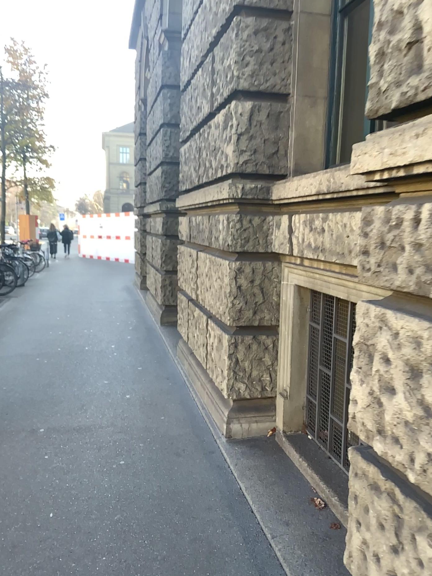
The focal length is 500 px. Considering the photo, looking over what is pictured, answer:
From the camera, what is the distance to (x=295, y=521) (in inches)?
98.2

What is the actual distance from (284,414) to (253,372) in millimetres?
342

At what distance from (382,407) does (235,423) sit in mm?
2116

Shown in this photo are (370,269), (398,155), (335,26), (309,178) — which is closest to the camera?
(398,155)

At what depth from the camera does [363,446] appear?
163cm

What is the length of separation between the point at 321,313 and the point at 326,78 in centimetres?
152

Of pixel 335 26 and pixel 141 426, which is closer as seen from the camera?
pixel 335 26

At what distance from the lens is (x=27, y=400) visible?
4291 millimetres

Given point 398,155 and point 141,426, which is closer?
point 398,155

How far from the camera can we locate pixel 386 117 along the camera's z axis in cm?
149

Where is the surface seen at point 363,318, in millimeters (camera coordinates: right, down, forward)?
(478, 100, 1618)

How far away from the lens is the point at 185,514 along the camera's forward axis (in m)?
2.60

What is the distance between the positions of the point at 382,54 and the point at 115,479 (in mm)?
2586

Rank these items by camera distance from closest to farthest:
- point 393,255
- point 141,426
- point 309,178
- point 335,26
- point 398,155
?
point 398,155, point 393,255, point 309,178, point 335,26, point 141,426

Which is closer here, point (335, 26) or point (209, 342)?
point (335, 26)

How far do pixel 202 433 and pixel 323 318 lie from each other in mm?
1282

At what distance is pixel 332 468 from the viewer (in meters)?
2.85

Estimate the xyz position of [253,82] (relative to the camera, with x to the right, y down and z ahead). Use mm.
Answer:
(248, -1348, 3259)

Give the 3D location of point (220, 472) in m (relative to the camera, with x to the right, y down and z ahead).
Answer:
(0.03, 1.12, 3.02)

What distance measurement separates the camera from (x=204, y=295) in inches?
160

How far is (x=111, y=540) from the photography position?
2398mm

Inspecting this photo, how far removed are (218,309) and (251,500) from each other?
1429 millimetres

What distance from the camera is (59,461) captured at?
3.18m
